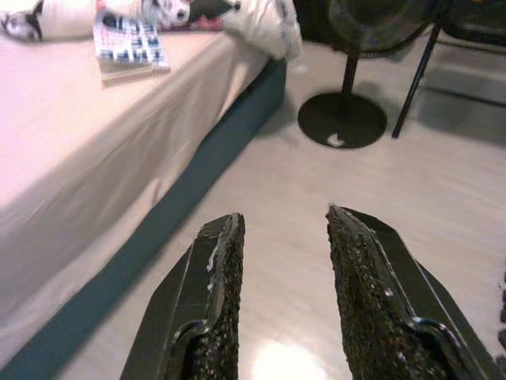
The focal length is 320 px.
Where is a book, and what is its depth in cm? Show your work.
Pixel: (129, 49)
Opposite edges: (95, 47), (158, 36)
Apparent span = √((158 − 95)² + (47 − 36)²) = 64 px
Real span ≈ 14.3 cm
Distance = focal length × real span ÷ apparent span = 320 × 14.3 ÷ 64 = 71.5 cm
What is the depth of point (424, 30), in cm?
83.4
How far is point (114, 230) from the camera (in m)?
0.673
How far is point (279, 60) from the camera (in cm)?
105.5
